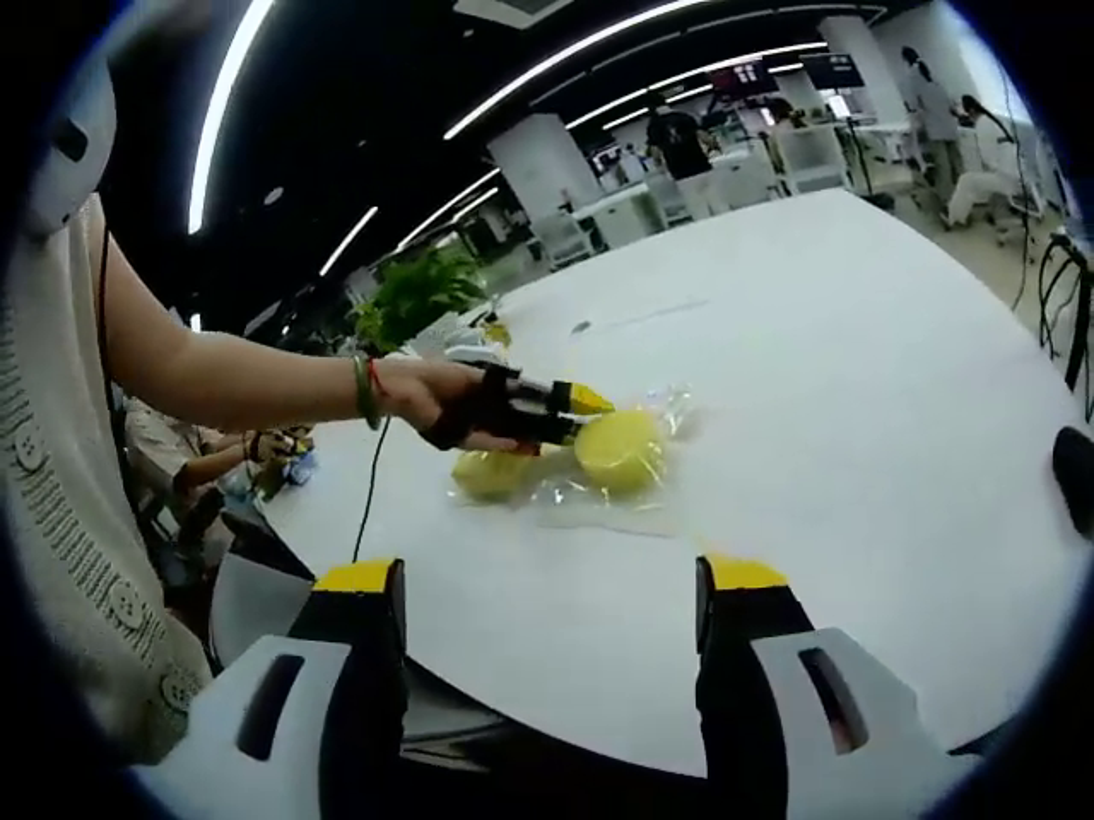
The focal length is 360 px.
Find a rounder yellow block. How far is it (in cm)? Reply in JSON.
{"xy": [621, 445], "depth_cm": 31.0}
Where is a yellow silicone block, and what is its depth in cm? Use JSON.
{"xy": [488, 477], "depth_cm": 39.4}
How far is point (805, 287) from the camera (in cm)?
39.7
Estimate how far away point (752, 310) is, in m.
0.429
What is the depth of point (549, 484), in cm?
37.9
